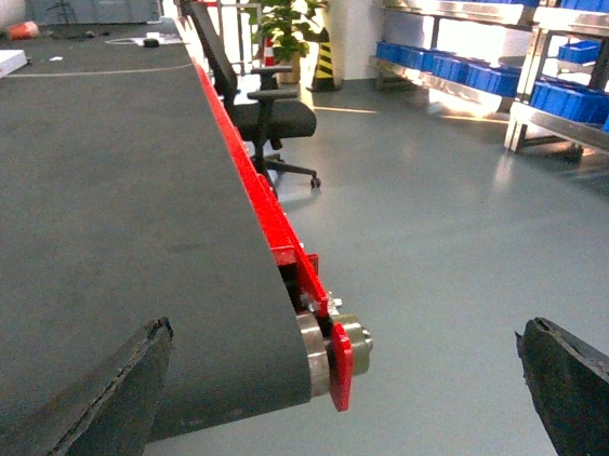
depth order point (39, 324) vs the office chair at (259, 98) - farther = the office chair at (259, 98)
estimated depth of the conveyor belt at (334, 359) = 16.6in
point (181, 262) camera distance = 19.9in
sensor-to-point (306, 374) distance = 15.9in
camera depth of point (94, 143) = 34.0in
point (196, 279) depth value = 18.8in
